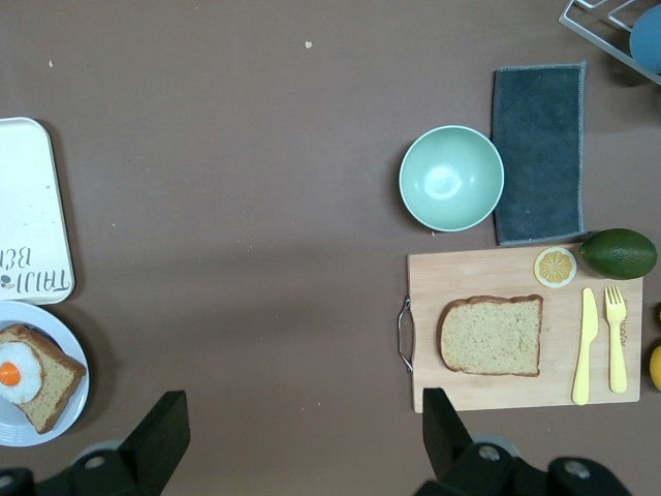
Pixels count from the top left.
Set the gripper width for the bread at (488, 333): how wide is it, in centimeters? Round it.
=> About 14 cm.
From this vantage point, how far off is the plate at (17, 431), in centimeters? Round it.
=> About 59 cm.
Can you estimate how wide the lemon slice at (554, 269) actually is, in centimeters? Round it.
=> About 6 cm.
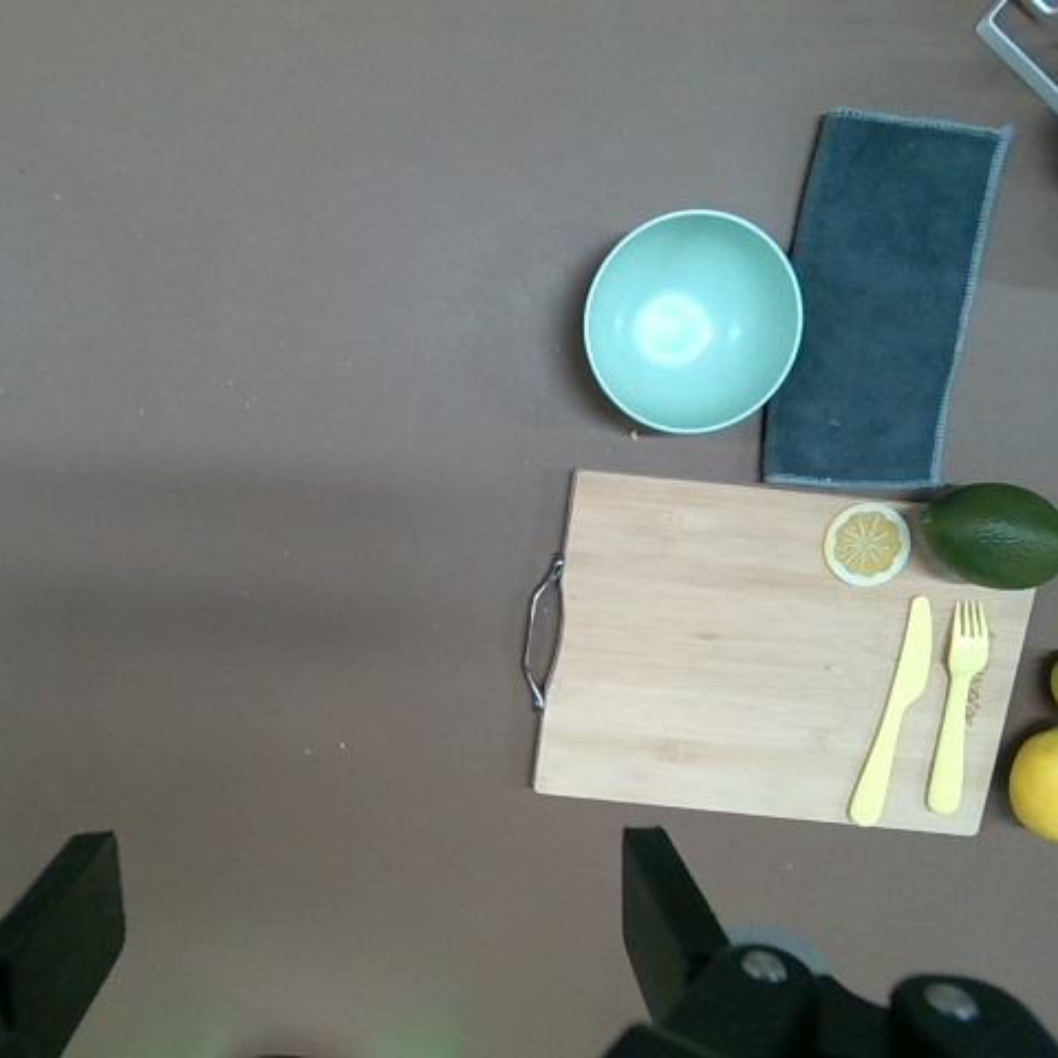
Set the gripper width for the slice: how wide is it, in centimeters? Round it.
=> About 6 cm.
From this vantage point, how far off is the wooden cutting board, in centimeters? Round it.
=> About 60 cm.
